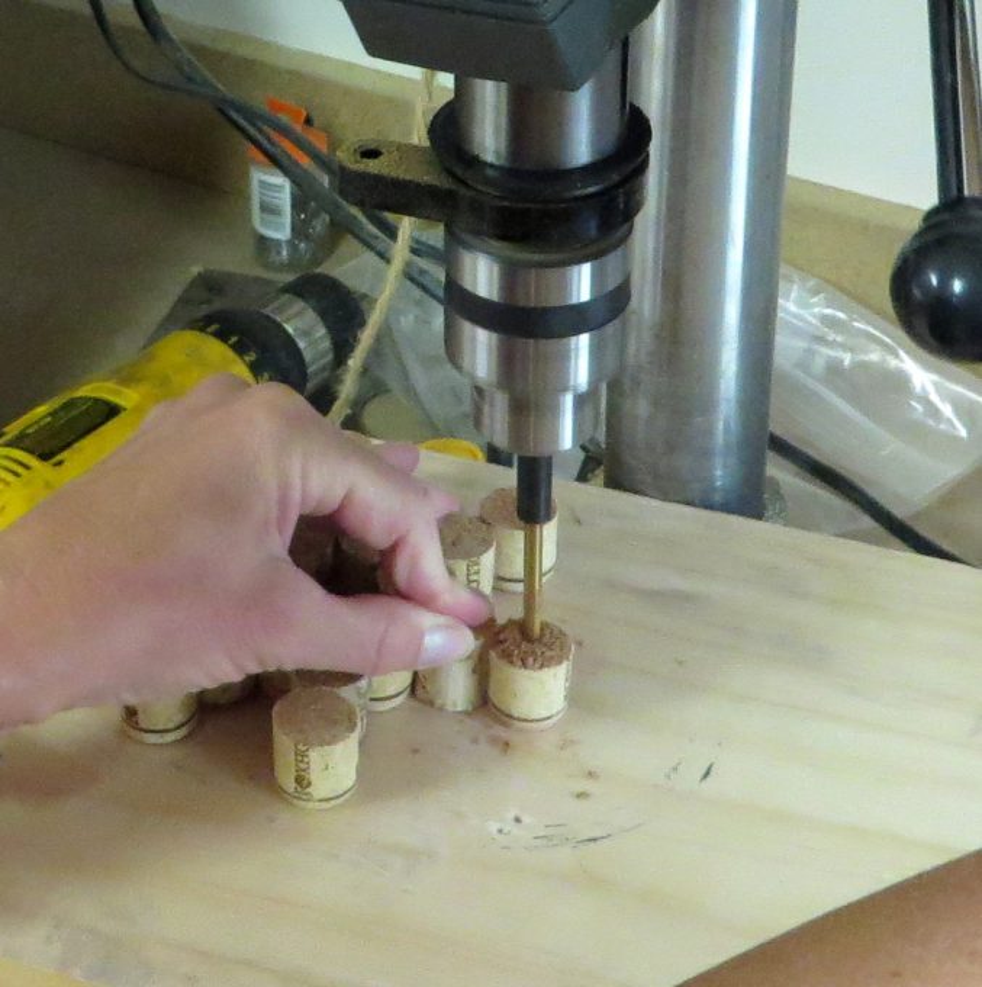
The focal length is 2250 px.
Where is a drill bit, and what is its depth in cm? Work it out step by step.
Pixel: (534, 523)
Edges: (533, 640), (534, 456)
Size in pixels = √((534 - 533)² + (640 - 456)²) = 184 px
Actual size ≈ 3.3 cm
Depth = focal length · actual size / size in pixels = 2250 · 3.3 / 184 = 40.4 cm
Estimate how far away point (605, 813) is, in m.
0.419
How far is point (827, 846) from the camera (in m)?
0.413
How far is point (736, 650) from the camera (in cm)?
45.2
